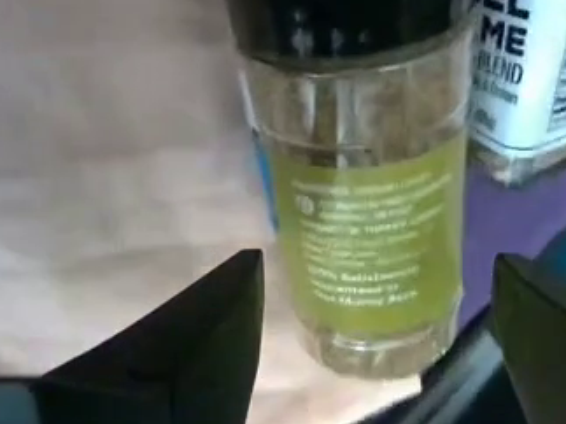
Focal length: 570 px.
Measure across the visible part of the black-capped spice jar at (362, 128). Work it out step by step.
True size ≈ 4.1 cm
Edges: (252, 135), (464, 122)
Size in pixels = √((464 − 252)² + (135 − 122)²) = 212 px
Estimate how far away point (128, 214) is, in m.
0.13
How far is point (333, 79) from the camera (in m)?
0.09
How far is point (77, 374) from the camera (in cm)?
6.1
